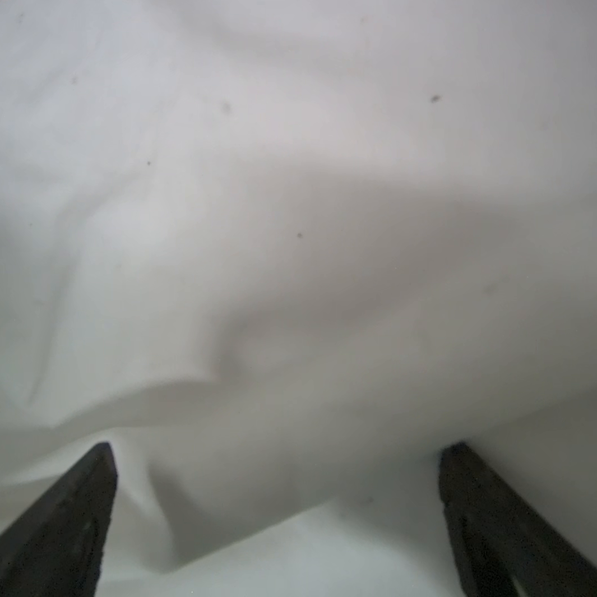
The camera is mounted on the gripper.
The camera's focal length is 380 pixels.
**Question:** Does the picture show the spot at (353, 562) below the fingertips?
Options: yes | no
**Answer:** yes

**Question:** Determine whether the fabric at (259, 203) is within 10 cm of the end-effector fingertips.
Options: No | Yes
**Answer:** Yes

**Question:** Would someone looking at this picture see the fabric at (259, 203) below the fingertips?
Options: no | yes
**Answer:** no

